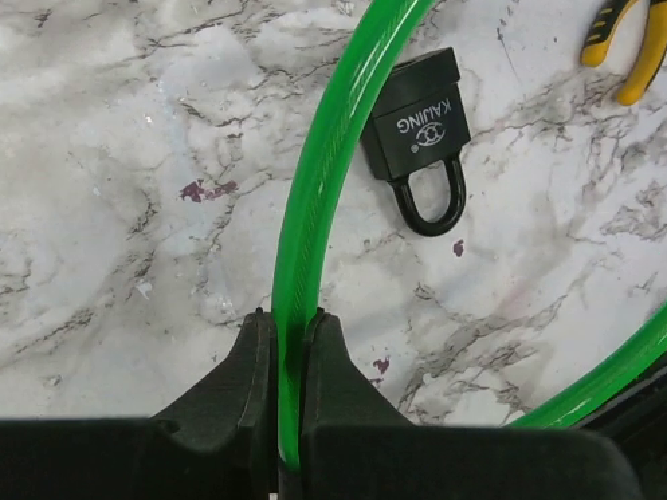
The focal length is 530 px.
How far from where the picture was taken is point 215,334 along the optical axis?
0.242m

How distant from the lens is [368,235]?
10.76 inches

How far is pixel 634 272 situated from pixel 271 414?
14.28 inches

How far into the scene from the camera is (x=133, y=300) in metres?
0.224

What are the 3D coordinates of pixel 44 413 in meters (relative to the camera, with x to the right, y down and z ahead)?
(-0.119, 0.068, 0.212)

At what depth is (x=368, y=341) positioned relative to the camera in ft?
0.919

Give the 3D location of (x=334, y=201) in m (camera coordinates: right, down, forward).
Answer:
(0.000, -0.012, 0.128)

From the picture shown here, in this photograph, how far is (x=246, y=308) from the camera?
0.812 ft

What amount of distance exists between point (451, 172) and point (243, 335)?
0.188 meters

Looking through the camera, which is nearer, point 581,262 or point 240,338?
point 240,338

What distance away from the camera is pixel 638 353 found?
18.3 cm

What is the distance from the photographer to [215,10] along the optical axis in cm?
22.7

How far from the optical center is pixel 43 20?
0.649 ft

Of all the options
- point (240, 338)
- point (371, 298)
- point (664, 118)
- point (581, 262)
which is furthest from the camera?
point (664, 118)

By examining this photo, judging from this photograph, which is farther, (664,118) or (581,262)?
(664,118)

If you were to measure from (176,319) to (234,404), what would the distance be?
6.28 inches

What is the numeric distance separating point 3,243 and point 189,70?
0.103m

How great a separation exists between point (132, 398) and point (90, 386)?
0.018 meters

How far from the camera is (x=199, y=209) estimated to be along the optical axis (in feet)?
0.763

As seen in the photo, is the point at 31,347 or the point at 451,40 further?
the point at 451,40

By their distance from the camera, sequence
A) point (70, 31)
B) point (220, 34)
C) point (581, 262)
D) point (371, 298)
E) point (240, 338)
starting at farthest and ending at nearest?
point (581, 262) > point (371, 298) > point (220, 34) > point (70, 31) > point (240, 338)

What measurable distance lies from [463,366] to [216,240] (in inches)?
6.60

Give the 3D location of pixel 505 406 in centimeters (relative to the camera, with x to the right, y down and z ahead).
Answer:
(10.9, 9.9, 33.3)
